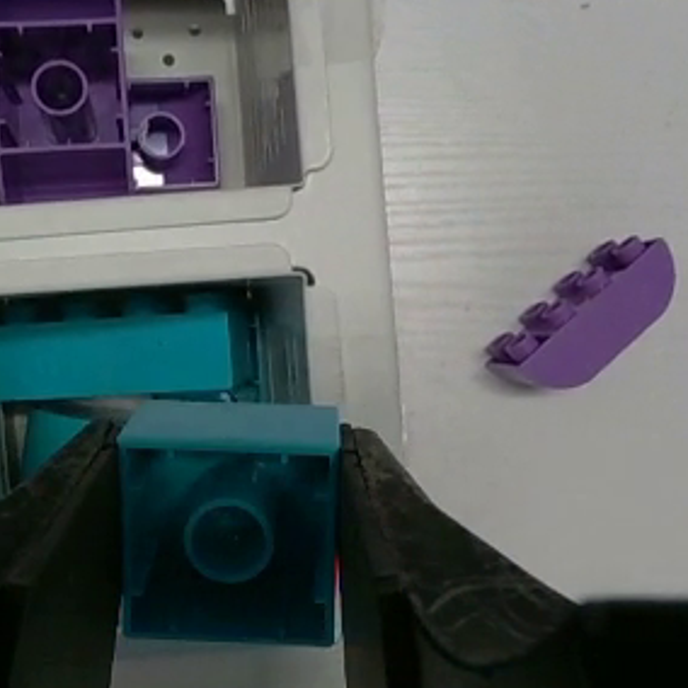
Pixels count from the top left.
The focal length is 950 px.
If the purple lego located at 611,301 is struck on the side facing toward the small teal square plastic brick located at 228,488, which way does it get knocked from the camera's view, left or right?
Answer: right
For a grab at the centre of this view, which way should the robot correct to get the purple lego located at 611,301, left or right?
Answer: right
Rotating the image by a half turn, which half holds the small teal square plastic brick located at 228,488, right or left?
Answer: right
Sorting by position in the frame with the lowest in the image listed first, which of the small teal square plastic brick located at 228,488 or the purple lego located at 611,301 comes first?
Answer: the small teal square plastic brick
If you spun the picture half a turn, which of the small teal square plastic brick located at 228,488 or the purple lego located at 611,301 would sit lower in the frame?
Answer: the purple lego
